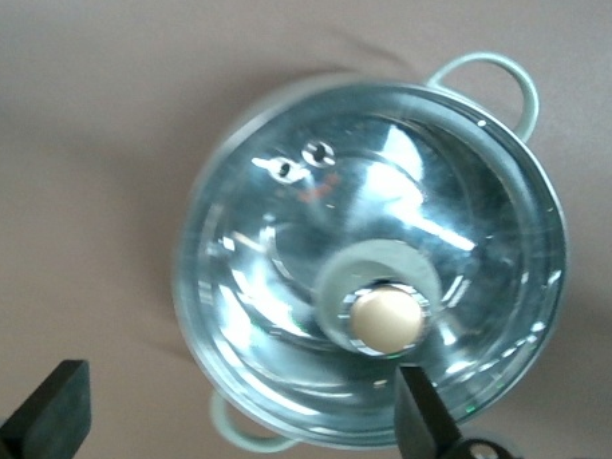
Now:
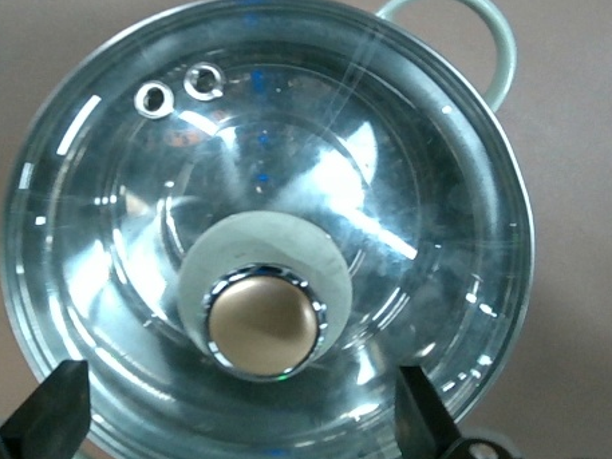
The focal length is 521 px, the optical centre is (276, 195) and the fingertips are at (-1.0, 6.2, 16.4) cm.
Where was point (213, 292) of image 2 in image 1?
[347, 304]
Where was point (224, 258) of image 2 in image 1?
[350, 279]
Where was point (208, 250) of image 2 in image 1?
[337, 274]
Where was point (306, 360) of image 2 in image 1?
[417, 339]
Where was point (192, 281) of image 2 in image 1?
[329, 296]
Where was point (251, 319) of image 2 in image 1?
[380, 318]
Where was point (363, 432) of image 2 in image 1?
[458, 385]
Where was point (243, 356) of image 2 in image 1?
[374, 343]
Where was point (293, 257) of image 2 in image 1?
[399, 270]
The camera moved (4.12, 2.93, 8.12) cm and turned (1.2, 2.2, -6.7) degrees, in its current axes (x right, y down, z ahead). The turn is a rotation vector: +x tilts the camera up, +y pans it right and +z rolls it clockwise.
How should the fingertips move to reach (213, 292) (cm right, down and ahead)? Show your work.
In image 1: (347, 304)
Lens distortion: small
With the camera's turn undone = (347, 304) rotated by (-1.2, -2.2, 6.7) degrees = (313, 321)
Shift in x = 313 − 213 = 100 px
Pixels from centre = 313 − 276 = 37 px
Depth = (focal length × move right − pixels from centre × move ahead) / shift = (521 × 4.12 − 37 × 8.12) / 100 = (2146.52 − 300.44) / 100 = 1846.08 / 100 = 18.5 cm
Right of the camera = (x − centre x) × depth / focal length = (213 − 276) × 18.5 / 521 = -2.2 cm
Down from the camera = (y − centre y) × depth / focal length = (292 − 195) × 18.5 / 521 = 3.4 cm
Offset = (right, down, depth) − fingertips = (-2.2, 3.4, 18.5) − (-1.0, 6.2, 16.4) = (-1.2, -2.8, 2.1) cm
Between the fingers? no
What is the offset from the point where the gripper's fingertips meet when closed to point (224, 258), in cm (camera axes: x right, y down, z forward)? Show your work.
In image 1: (350, 279)
Lens distortion: small
With the camera's turn undone = (350, 279) rotated by (-1.2, -2.2, 6.7) degrees = (319, 297)
Shift in x = 319 − 224 = 95 px
Pixels from centre = 319 − 276 = 43 px
Depth = (focal length × move right − pixels from centre × move ahead) / shift = (521 × 4.12 − 43 × 8.12) / 95 = (2146.52 − 349.16) / 95 = 1797.36 / 95 = 18.9 cm
Right of the camera = (x − centre x) × depth / focal length = (224 − 276) × 18.9 / 521 = -1.9 cm
Down from the camera = (y − centre y) × depth / focal length = (258 − 195) × 18.9 / 521 = 2.3 cm
Offset = (right, down, depth) − fingertips = (-1.9, 2.3, 18.9) − (-1.0, 6.2, 16.4) = (-0.9, -3.9, 2.5) cm
Between the fingers? no
